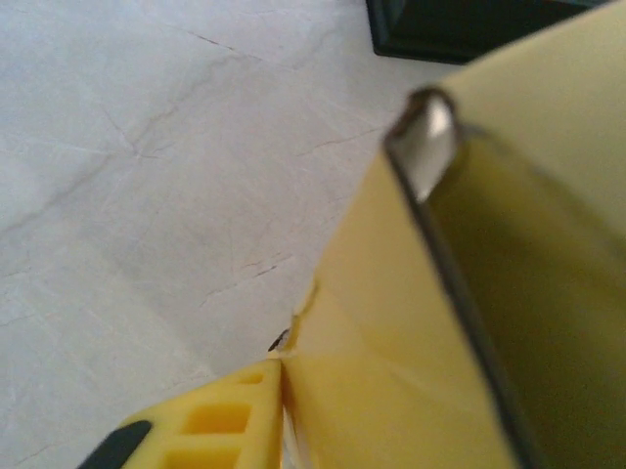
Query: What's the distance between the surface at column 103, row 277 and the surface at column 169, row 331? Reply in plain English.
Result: About 31 millimeters.
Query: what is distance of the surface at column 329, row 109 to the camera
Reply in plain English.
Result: The camera is 181 millimeters from the surface at column 329, row 109.
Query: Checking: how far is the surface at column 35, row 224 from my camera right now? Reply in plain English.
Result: About 136 millimeters.
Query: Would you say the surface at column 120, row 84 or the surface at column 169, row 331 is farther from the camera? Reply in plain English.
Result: the surface at column 120, row 84
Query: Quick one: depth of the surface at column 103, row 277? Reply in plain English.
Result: Approximately 135 millimeters.
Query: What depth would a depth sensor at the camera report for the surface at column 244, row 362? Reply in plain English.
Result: 135 millimeters or so.
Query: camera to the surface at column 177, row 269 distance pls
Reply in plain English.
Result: It's about 141 millimeters away.
